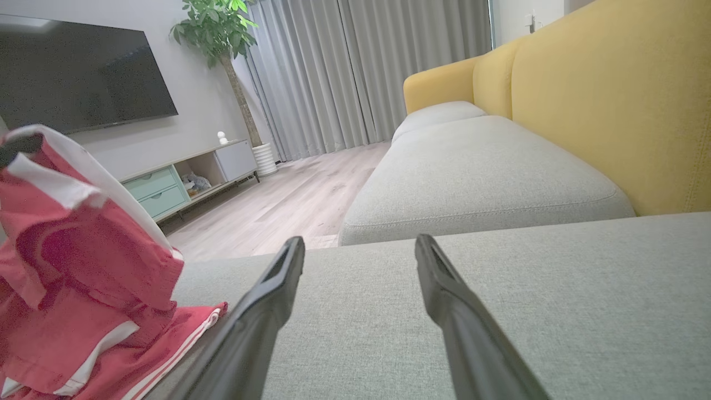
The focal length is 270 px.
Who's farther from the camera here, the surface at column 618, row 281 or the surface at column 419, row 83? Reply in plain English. That would be the surface at column 419, row 83.
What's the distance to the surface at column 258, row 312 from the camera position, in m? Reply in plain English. Looks like 0.07 m.
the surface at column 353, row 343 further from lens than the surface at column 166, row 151 no
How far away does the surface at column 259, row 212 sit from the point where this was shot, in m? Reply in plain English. Estimated at 2.02 m.
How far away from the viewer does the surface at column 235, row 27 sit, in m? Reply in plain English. I'd say 2.74 m.
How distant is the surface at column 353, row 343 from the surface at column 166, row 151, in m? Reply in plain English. Approximately 2.85 m.
